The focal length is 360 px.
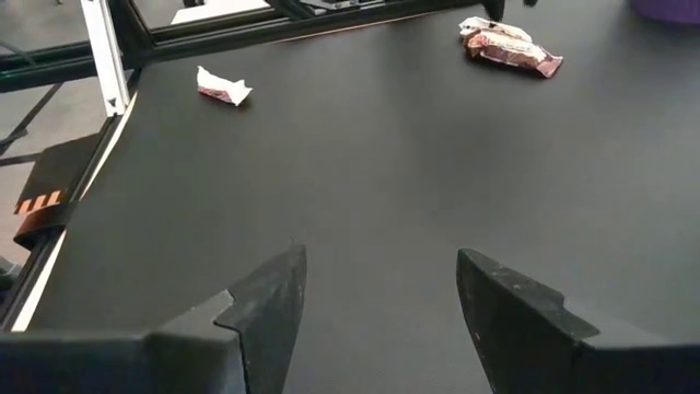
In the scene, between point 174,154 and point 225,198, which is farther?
point 174,154

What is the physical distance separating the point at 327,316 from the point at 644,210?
224 mm

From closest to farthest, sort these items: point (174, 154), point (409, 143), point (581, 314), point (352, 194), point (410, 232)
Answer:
point (581, 314) < point (410, 232) < point (352, 194) < point (409, 143) < point (174, 154)

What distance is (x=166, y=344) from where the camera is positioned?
4.0 cm

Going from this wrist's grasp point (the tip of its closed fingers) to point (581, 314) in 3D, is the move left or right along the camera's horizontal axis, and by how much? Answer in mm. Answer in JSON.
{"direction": "right", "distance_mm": 32}

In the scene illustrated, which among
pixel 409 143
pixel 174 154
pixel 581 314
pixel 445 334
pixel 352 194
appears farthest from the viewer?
pixel 174 154

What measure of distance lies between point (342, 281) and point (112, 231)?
0.203 m

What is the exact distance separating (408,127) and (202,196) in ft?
0.632

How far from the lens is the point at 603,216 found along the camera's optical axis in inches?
9.48

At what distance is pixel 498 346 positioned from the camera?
0.082 m

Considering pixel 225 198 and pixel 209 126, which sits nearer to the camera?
pixel 225 198

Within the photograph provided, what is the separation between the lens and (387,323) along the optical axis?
213 millimetres

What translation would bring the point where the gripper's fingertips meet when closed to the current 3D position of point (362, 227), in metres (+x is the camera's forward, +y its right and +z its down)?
(0.152, -0.003, 0.002)

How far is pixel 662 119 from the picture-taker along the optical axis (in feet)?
0.961

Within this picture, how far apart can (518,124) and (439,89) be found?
8.9 centimetres

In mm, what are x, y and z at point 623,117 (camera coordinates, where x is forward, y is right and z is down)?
(300, 231, -69)

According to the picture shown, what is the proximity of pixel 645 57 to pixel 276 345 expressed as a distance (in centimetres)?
44.9

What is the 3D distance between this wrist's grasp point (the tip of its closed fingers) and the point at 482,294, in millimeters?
31

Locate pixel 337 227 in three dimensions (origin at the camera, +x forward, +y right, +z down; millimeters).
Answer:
(264, -11, 21)

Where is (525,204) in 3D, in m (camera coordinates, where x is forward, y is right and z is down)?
(0.255, 0.125, 0.004)

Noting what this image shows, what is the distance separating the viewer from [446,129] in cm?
31.9

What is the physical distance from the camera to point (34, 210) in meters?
0.317

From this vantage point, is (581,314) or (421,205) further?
(421,205)

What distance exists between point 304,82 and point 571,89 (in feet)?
0.891

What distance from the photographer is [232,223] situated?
0.920 ft

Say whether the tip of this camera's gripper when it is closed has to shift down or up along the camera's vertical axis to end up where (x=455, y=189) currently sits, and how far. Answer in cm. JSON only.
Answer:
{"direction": "up", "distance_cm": 2.6}

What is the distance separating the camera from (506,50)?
0.361m
